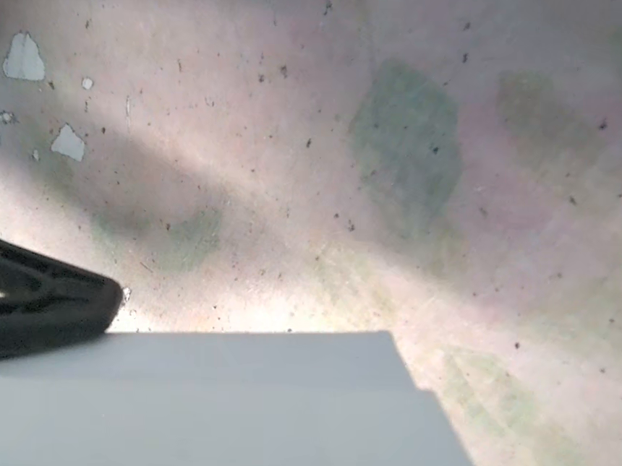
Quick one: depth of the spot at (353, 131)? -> 16.5 cm
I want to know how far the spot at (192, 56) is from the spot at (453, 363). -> 13.1 cm
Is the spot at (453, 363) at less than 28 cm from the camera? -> Yes
